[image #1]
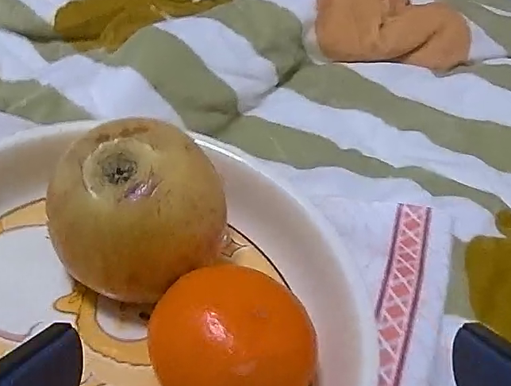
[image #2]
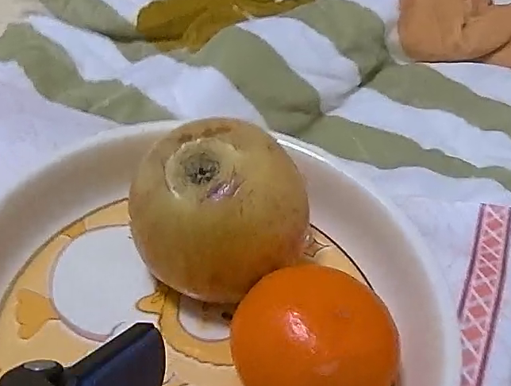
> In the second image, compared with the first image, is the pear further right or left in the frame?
Right.
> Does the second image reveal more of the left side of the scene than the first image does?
Yes.
